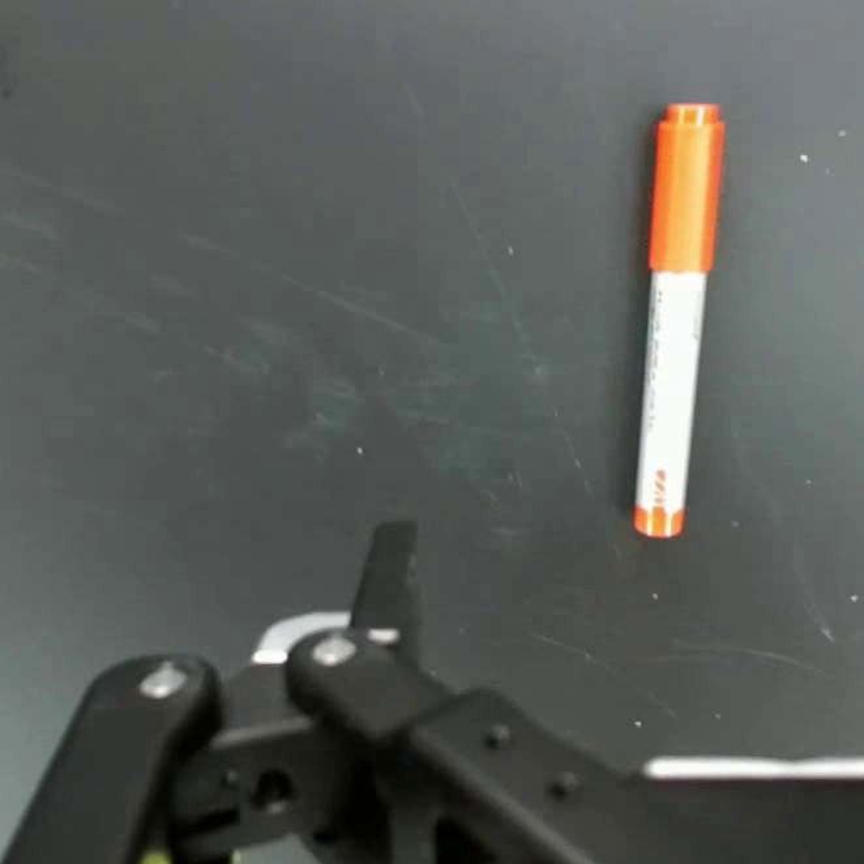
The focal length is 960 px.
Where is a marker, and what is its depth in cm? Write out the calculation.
Location: (689, 129)
Endpoints: (661, 536), (693, 104)
Apparent size = sqrt((693 - 661)^2 + (536 - 104)^2) = 433 px
Real size ≈ 13.8 cm
Distance from the camera = focal length * real size / apparent size = 960 * 13.8 / 433 = 30.6 cm
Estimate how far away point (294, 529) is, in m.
0.352
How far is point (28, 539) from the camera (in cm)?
36.1
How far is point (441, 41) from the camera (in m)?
0.292
